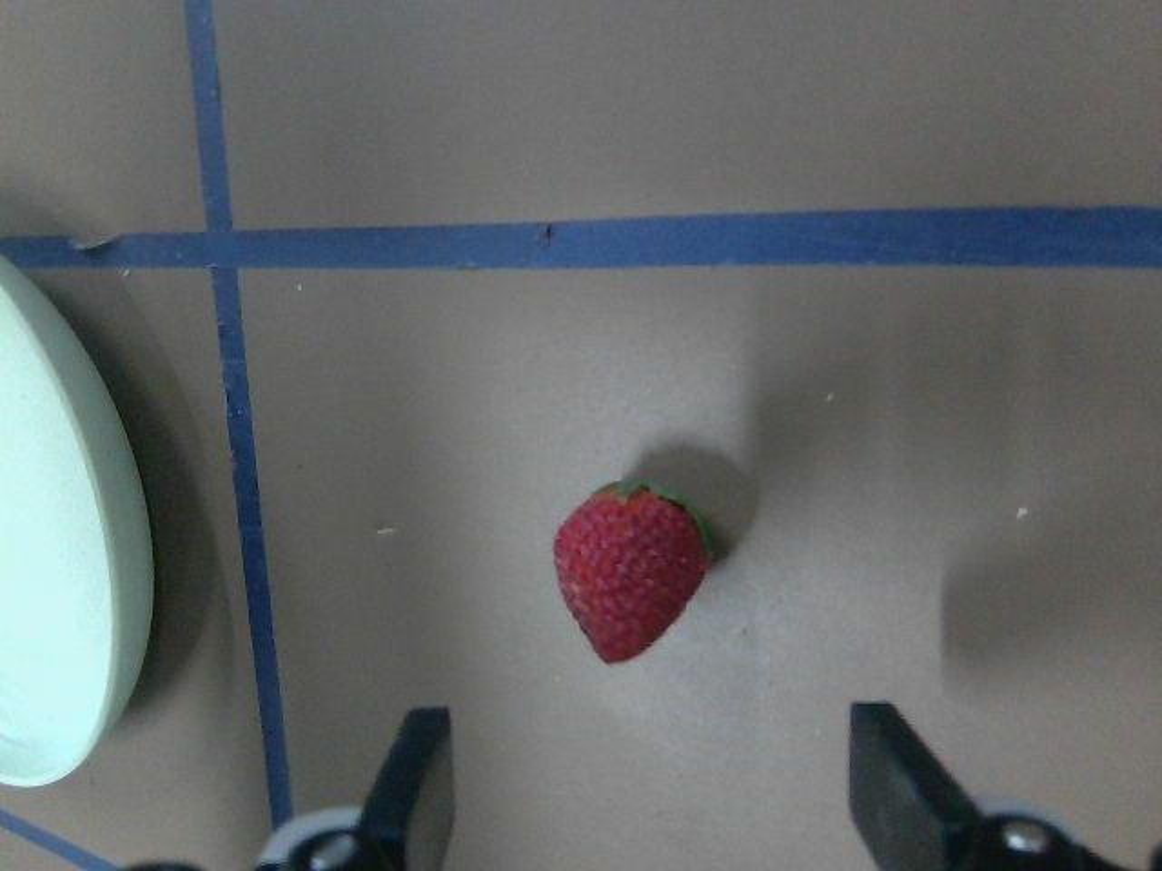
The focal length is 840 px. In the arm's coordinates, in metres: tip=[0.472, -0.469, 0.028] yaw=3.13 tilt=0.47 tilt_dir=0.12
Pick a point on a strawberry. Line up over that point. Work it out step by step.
Strawberry: pixel (630, 552)
Where the gripper would land: (703, 672)
Offset right in the picture: about -0.006 m
Offset up in the picture: about 0.034 m
Picture right, in the arm's axes = (cos(yaw), sin(yaw)) = (cos(3.13), sin(3.13)) = (-1.000, 0.012)
Picture up, in the arm's axes = (-sin(yaw), cos(yaw)) = (-0.012, -1.000)
Move = offset right * picture right + offset up * picture up = -0.006 * (-1.000, 0.012) + 0.034 * (-0.012, -1.000) = (0.006, -0.034) m
Goal = tip + move = (0.472, -0.469) + (0.006, -0.034) = (0.478, -0.503) m
Distance to move = sqrt(0.006^2 + (-0.034)^2) = 0.035 m
Lined up before moving (within 0.02 m)? 0.035 >= 0.02, so no
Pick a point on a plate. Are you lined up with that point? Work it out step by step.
Plate: pixel (75, 521)
Where the gripper would land: (703, 672)
Offset right in the picture: about -0.203 m
Offset up in the picture: about 0.018 m
Picture right, in the arm's axes = (cos(yaw), sin(yaw)) = (cos(3.13), sin(3.13)) = (-1.000, 0.012)
Picture up, in the arm's axes = (-sin(yaw), cos(yaw)) = (-0.012, -1.000)
Move = offset right * picture right + offset up * picture up = -0.203 * (-1.000, 0.012) + 0.018 * (-0.012, -1.000) = (0.203, -0.020) m
Goal = tip + move = (0.472, -0.469) + (0.203, -0.020) = (0.675, -0.489) m
Distance to move = sqrt(0.203^2 + (-0.020)^2) = 0.204 m
Lined up (within 0.02 m)? 0.204 >= 0.02, so no
